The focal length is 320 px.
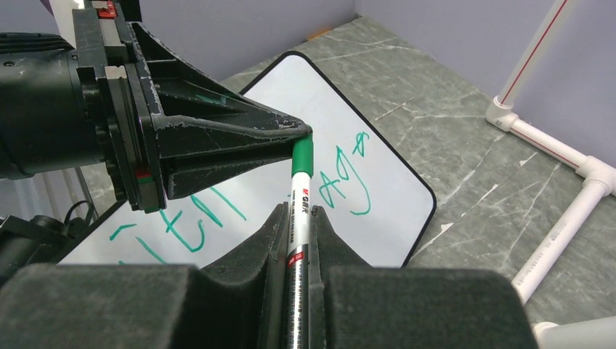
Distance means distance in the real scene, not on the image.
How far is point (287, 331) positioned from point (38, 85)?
0.469 feet

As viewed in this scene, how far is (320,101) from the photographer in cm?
40.3

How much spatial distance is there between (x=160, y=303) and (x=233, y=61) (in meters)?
0.724

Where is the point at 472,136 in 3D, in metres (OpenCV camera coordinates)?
(0.285, -0.066, 0.563)

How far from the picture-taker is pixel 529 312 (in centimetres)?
40.1

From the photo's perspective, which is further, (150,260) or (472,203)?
(472,203)

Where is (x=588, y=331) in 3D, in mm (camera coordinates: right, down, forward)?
(167, 96, 189)

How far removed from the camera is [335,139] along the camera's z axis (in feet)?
1.317

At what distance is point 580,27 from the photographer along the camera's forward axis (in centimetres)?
43.8

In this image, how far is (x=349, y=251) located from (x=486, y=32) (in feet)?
2.042

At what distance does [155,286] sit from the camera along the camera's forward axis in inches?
1.31

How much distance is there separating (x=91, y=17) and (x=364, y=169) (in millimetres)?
319

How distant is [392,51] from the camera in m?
0.704

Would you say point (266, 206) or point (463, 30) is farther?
point (463, 30)

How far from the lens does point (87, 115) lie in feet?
0.453

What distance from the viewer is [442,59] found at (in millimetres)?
669

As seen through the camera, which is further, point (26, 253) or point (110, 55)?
point (26, 253)

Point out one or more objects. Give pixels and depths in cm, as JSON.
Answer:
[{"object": "silver marker", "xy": [298, 231], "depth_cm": 12.5}, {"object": "whiteboard", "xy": [392, 174], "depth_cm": 42.8}]
